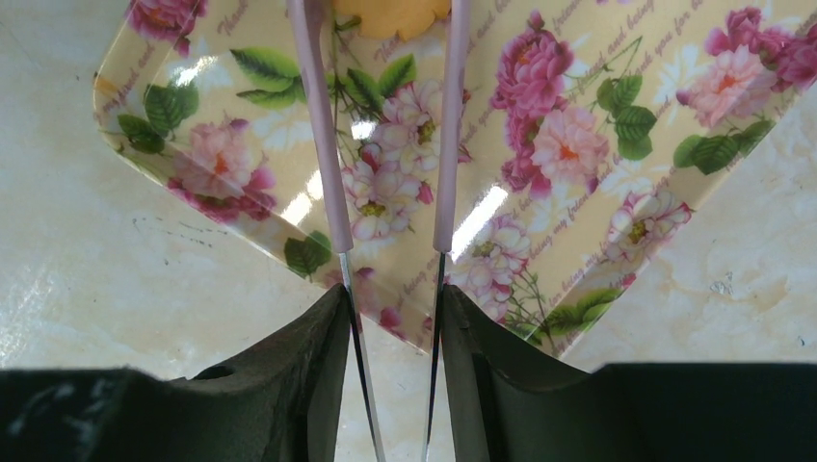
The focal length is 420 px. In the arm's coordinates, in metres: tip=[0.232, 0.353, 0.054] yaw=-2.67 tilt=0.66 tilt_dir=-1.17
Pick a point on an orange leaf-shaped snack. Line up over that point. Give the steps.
Orange leaf-shaped snack: pixel (404, 18)
Going straight down, the gripper lands at: (395, 264)
Error right in the picture ≈ 0.003 m
Error up in the picture ≈ 0.096 m
Picture right, in the arm's axes = (cos(yaw), sin(yaw)) = (cos(-2.67), sin(-2.67)) = (-0.891, -0.454)
Picture up, in the arm's axes = (-sin(yaw), cos(yaw)) = (0.454, -0.891)
Move = error right × picture right + error up × picture up = 0.003 × (-0.891, -0.454) + 0.096 × (0.454, -0.891) = (0.041, -0.087) m
Goal = tip + move = (0.232, 0.353) + (0.041, -0.087) = (0.273, 0.266) m
Length of the move = √(0.041² + (-0.087)²) = 0.096 m
Already lined up (within 0.02 m)? 0.096 ≥ 0.02, so no
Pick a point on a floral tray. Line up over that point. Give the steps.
Floral tray: pixel (628, 93)
Going straight down, the gripper lands at: (395, 264)
Error right in the picture ≈ 0.094 m
Error up in the picture ≈ 0.071 m
Picture right, in the arm's axes = (cos(yaw), sin(yaw)) = (cos(-2.67), sin(-2.67)) = (-0.891, -0.454)
Picture up, in the arm's axes = (-sin(yaw), cos(yaw)) = (0.454, -0.891)
Move = error right × picture right + error up × picture up = 0.094 × (-0.891, -0.454) + 0.071 × (0.454, -0.891) = (-0.052, -0.106) m
Goal = tip + move = (0.232, 0.353) + (-0.052, -0.106) = (0.180, 0.247) m
Length of the move = √((-0.052)² + (-0.106)²) = 0.118 m
Already lined up (within 0.02 m)? 0.118 ≥ 0.02, so no
